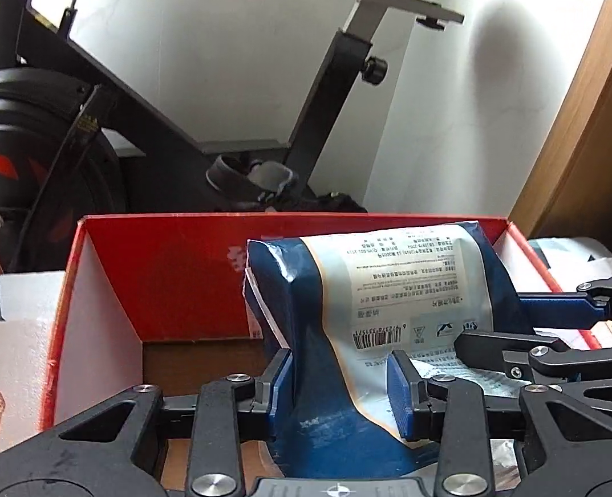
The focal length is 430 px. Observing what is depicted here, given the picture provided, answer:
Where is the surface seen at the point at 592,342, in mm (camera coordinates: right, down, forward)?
(182, 60, 223)

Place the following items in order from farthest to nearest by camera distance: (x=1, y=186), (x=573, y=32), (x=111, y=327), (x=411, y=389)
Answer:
(x=1, y=186) → (x=573, y=32) → (x=111, y=327) → (x=411, y=389)

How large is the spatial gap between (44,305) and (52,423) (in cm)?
23.1

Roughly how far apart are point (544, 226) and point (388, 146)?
595 millimetres

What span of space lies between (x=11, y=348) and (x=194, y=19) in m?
0.791

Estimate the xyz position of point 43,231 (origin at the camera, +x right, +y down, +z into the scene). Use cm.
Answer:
(-51.2, -3.5, 71.5)

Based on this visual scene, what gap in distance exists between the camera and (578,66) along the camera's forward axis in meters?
0.477

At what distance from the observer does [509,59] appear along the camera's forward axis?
631 millimetres

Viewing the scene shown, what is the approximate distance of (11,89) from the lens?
0.546m

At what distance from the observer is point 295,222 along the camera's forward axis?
0.268 meters

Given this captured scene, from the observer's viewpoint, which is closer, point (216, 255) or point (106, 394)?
point (106, 394)

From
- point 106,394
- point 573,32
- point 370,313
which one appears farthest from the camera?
point 573,32

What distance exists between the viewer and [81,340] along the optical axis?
0.195 meters

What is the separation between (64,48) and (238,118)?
1.672 feet

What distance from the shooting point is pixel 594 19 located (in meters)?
0.433

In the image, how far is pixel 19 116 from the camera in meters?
0.581

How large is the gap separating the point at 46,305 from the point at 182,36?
0.730m

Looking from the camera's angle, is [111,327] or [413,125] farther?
[413,125]

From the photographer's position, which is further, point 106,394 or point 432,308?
point 106,394

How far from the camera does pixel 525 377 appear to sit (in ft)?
0.468

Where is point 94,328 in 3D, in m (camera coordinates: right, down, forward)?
(-0.121, 0.044, 0.220)

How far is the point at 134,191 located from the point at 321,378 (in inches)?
29.21

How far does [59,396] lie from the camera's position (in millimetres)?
156
